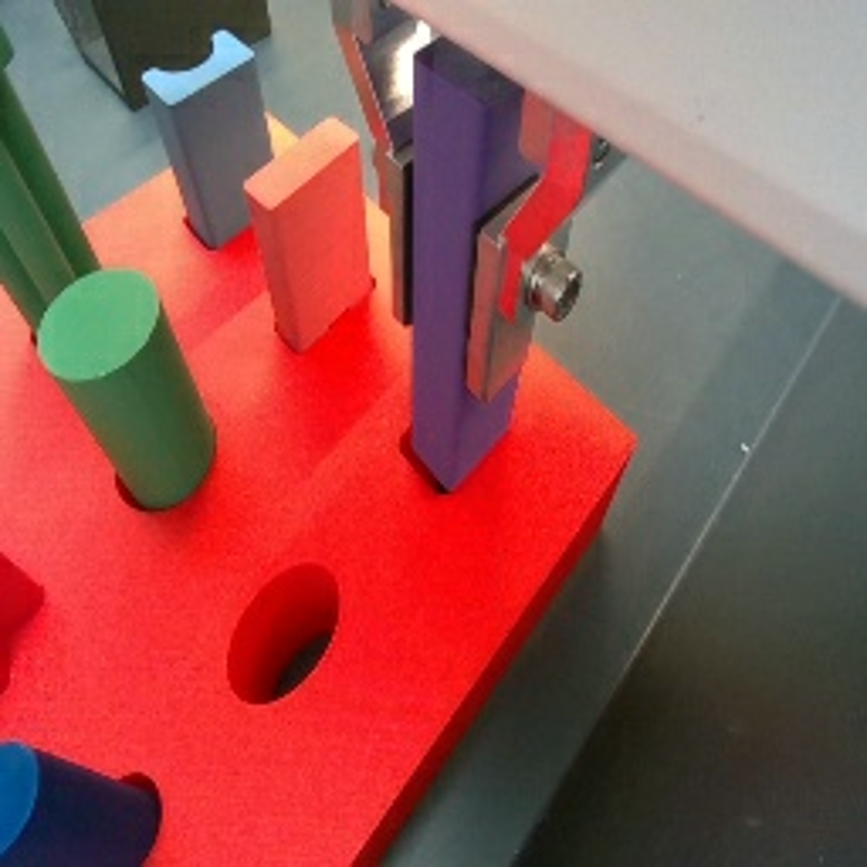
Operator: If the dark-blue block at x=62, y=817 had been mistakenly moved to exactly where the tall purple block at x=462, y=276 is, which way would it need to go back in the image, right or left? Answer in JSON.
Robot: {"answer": "left"}
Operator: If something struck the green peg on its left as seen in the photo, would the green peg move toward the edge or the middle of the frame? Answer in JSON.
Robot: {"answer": "the middle"}
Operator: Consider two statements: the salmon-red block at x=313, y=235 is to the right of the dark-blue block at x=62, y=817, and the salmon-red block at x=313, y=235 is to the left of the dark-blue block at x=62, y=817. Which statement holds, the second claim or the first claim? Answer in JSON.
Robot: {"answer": "the first claim"}
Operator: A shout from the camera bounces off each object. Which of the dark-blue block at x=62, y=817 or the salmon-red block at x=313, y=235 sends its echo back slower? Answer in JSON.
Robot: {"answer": "the salmon-red block"}
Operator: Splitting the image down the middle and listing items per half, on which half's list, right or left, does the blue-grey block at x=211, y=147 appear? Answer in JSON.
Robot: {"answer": "left"}
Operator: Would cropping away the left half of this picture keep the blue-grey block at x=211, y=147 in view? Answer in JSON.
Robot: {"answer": "no"}
